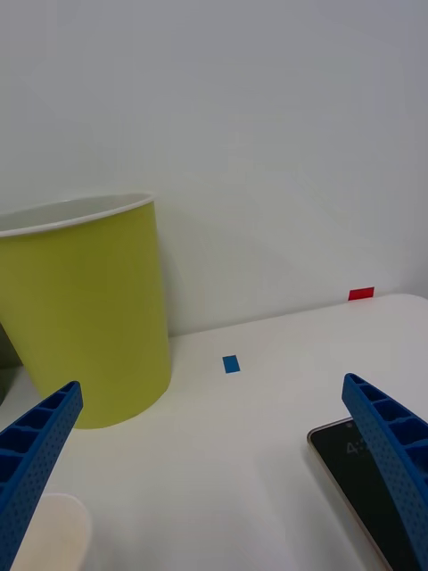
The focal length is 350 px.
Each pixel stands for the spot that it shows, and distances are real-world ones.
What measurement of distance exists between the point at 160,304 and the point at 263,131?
0.866 ft

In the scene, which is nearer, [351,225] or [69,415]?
[69,415]

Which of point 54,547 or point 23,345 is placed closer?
point 54,547

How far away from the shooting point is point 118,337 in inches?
13.89

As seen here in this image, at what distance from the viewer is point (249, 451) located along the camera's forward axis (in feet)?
1.079

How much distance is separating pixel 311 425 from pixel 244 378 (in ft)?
0.343

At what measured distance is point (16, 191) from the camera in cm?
44.2

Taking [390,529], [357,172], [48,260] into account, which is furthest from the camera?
[357,172]

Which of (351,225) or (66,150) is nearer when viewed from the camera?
(66,150)

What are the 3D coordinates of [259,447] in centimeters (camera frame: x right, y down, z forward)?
(4.4, 15.4, 33.2)

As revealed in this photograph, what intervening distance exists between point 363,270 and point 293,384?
0.256 meters

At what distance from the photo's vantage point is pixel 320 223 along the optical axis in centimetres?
52.2

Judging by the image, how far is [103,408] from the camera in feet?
1.232

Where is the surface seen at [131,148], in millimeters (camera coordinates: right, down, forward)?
(-103, -175, 442)

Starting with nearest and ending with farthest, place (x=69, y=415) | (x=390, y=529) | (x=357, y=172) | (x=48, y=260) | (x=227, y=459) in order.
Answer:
(x=69, y=415), (x=390, y=529), (x=48, y=260), (x=227, y=459), (x=357, y=172)

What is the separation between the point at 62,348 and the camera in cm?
33.6

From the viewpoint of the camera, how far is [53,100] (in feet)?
1.344

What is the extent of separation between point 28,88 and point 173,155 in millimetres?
180

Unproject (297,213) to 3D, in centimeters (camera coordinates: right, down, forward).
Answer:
(12.3, -10.6, 51.0)

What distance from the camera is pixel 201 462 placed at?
1.064 feet

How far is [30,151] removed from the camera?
426 mm

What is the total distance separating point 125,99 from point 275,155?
0.668 feet

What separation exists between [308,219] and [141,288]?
0.933ft
